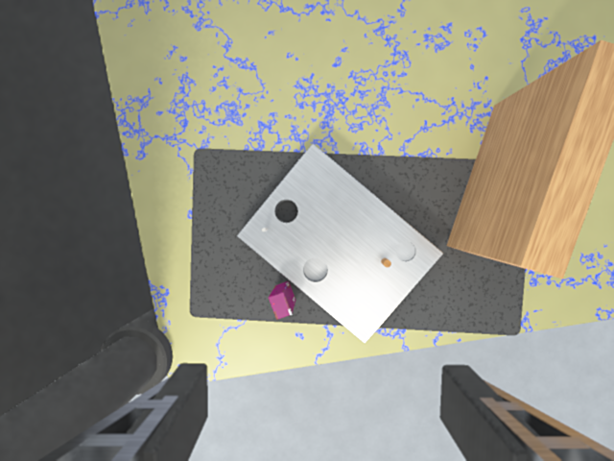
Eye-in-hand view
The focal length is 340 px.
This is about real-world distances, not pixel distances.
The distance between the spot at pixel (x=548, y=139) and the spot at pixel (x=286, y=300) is 29.1 centimetres.
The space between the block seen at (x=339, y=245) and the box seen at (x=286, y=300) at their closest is 0.7 centimetres.
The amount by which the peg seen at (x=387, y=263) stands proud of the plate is 1.7 centimetres.
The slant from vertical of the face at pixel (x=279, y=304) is 90 deg.
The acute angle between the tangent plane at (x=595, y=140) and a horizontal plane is 0 deg.
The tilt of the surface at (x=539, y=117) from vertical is 0 deg.
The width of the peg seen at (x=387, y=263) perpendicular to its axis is 0.9 centimetres.
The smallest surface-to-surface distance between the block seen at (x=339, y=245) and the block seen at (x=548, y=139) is 1.5 centimetres.
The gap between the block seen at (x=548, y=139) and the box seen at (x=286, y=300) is 20.5 centimetres.
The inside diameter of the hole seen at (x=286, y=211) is 2.9 centimetres.
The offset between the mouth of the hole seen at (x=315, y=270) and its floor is 1.3 centimetres.
